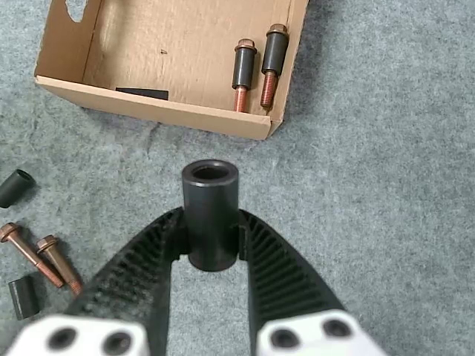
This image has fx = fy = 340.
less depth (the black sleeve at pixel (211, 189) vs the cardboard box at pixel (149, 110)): the black sleeve
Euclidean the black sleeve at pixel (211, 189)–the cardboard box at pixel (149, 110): 0.180 meters
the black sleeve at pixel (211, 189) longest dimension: 0.044 meters
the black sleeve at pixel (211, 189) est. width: 0.020 meters
